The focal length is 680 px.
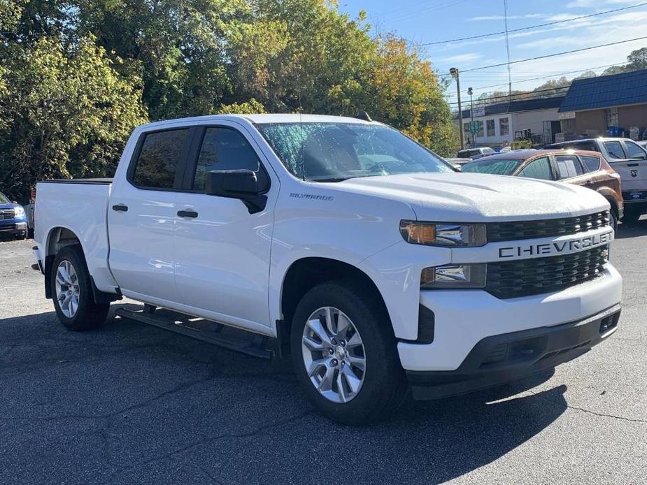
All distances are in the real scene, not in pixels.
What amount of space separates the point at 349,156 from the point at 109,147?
20.0m

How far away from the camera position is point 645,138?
128 ft

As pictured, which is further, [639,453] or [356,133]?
[356,133]

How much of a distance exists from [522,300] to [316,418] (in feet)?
5.11

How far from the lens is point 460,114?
45.2 meters

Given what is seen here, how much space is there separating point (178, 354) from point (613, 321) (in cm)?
370

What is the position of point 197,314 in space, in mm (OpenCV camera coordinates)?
(-1021, 581, 5484)

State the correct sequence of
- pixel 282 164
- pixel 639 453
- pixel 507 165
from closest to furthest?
pixel 639 453, pixel 282 164, pixel 507 165

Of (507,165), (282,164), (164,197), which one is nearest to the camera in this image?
(282,164)

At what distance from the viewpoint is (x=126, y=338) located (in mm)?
6832

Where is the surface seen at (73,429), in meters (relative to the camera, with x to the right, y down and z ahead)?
(-1.61, 1.21, 4.38)

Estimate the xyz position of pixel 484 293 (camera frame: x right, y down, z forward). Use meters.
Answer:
(0.89, 0.28, 3.73)

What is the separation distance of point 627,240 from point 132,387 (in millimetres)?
10510

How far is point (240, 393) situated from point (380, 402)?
137cm

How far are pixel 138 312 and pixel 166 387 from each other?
4.58 feet

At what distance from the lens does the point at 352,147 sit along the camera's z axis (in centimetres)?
527

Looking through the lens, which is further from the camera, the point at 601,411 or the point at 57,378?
the point at 57,378

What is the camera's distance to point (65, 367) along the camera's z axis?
581 cm

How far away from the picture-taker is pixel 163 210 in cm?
560

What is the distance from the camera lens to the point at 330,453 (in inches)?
152

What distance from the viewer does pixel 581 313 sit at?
403cm

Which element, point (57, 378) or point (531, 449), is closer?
point (531, 449)

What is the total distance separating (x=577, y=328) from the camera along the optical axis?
397cm
